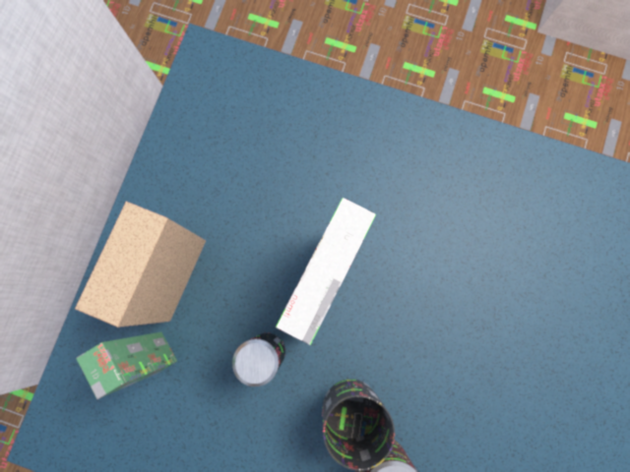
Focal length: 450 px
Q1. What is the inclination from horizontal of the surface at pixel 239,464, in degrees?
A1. 0

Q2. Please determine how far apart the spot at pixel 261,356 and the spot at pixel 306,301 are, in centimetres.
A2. 11.3

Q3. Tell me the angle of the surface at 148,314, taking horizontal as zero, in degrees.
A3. 90

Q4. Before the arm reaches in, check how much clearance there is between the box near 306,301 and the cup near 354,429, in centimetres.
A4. 7.8

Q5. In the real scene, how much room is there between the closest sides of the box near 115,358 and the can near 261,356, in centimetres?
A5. 10.2

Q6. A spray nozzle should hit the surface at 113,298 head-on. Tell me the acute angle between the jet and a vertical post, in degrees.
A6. 0

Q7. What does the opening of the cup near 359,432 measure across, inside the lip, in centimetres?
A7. 7.9

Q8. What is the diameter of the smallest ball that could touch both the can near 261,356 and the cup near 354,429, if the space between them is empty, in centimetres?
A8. 7.5

